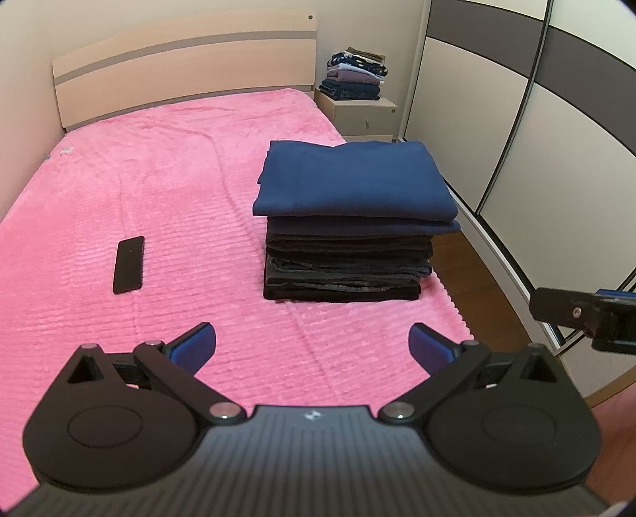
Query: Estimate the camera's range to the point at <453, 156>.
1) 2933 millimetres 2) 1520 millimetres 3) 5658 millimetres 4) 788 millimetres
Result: 2)
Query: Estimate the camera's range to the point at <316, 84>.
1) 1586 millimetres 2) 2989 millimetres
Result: 1)
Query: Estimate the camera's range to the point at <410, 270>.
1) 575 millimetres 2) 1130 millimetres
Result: 1)
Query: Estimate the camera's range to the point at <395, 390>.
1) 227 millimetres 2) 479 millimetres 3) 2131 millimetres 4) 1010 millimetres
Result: 2)
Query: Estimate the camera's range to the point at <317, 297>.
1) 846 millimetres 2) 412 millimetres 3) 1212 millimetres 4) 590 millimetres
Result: 4)
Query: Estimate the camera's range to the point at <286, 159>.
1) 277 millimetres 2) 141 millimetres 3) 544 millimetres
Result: 3)
